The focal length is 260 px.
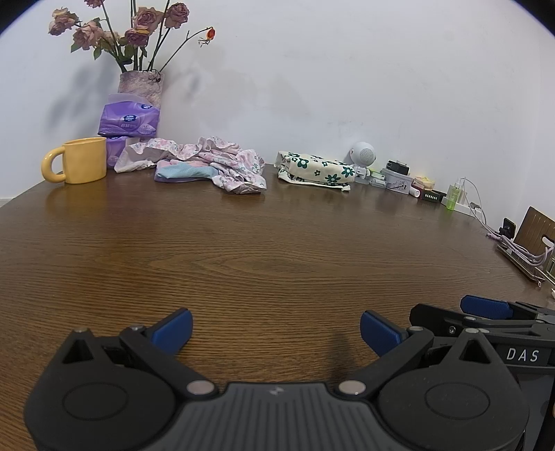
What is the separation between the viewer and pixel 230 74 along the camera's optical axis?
611 mm

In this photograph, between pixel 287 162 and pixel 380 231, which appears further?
pixel 287 162

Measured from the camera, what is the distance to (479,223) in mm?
727

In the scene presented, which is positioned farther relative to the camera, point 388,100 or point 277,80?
point 388,100

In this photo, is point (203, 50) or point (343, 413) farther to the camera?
point (203, 50)

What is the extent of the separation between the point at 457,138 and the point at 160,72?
1.110m

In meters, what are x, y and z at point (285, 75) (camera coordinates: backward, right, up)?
(-0.638, 0.025, 0.524)

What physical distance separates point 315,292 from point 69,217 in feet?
1.019

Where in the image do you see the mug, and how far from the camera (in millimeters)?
(78, 161), 342 millimeters

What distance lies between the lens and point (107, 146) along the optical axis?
16.72 inches

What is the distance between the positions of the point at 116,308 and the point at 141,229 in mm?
127

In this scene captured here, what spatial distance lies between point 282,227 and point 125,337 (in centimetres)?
26.0

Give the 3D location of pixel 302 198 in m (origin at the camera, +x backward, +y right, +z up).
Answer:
(-0.463, 0.048, 0.096)

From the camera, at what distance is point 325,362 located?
151 mm

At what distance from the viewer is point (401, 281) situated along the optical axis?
0.257 meters

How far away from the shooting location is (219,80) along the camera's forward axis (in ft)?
2.017

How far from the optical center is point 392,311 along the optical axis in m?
0.207

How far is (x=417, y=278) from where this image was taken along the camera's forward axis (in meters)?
0.270
